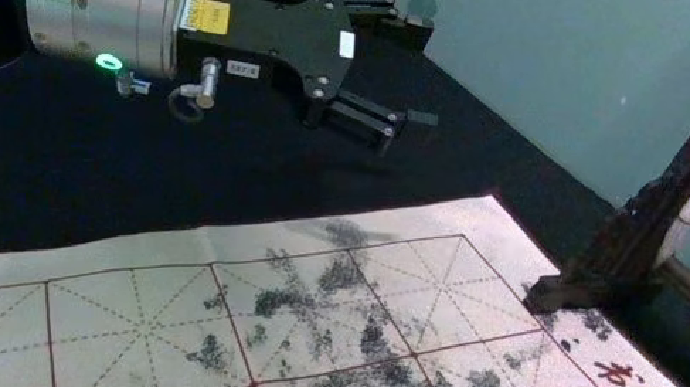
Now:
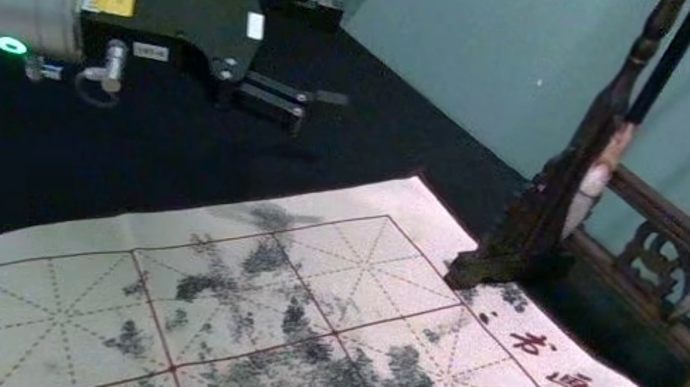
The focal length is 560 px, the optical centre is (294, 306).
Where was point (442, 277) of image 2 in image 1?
[521, 300]
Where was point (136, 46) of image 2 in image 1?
[230, 63]
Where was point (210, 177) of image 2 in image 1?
[284, 192]
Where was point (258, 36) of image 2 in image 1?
[349, 54]
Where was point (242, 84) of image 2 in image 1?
[334, 102]
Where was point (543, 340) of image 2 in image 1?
[629, 371]
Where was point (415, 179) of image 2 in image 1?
[490, 199]
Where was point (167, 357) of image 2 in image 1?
[248, 374]
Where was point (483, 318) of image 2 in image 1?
[565, 345]
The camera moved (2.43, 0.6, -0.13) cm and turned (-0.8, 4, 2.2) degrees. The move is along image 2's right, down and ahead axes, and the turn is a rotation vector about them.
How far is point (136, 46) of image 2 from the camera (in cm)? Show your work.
Same point in image 1: (230, 63)
Lens distortion: small
With the camera's turn undone = (230, 63) rotated by (0.8, -4, -2.2) degrees = (180, 54)
Shift in x = 180 − 136 = 44 px
Pixels from centre = 180 − 294 = -114 px
Depth = (focal length × move right − pixels from centre × move ahead) ÷ shift = (560 × 2.43 − (-114) × (-0.13)) ÷ 44 = (1360.8 − 14.82) ÷ 44 = 1345.98 ÷ 44 = 30.6 cm
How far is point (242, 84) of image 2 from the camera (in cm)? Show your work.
Same point in image 1: (334, 102)
Lens distortion: small
With the camera's turn undone = (334, 102) rotated by (0.8, -4, -2.2) degrees = (287, 93)
Shift in x = 287 − 242 = 45 px
Pixels from centre = 287 − 294 = -7 px
Depth = (focal length × move right − pixels from centre × move ahead) ÷ shift = (560 × 2.43 − (-7) × (-0.13)) ÷ 45 = (1360.8 − 0.91) ÷ 45 = 1359.89 ÷ 45 = 30.2 cm
